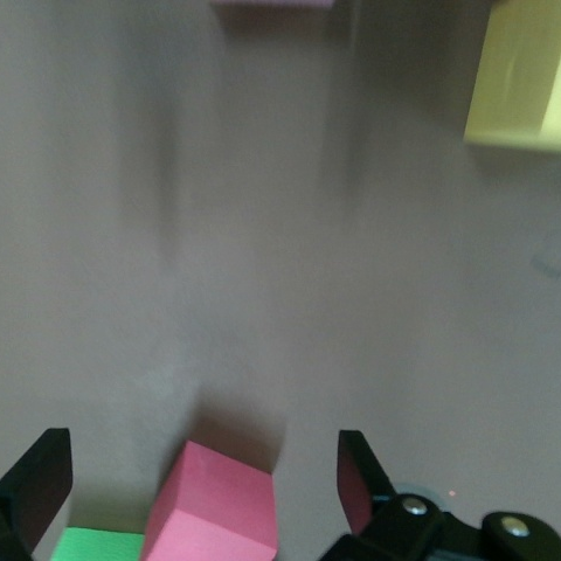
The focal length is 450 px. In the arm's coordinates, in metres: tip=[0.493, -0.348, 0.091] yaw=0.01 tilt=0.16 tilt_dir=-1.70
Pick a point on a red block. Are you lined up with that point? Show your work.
Red block: pixel (212, 504)
Where the gripper would land: (218, 351)
Offset right in the picture ≈ -0.003 m
Offset up in the picture ≈ -0.068 m
Picture right, in the arm's axes = (cos(yaw), sin(yaw)) = (cos(0.01), sin(0.01)) = (1.000, 0.010)
Picture up, in the arm's axes = (-sin(yaw), cos(yaw)) = (-0.010, 1.000)
Move = offset right × picture right + offset up × picture up = -0.003 × (1.000, 0.010) + (-0.068) × (-0.010, 1.000) = (-0.002, -0.068) m
Goal = tip + move = (0.493, -0.348) + (-0.002, -0.068) = (0.491, -0.416) m
Distance to move = √((-0.002)² + (-0.068)²) = 0.068 m
Lined up (within 0.02 m)? 0.068 ≥ 0.02, so no
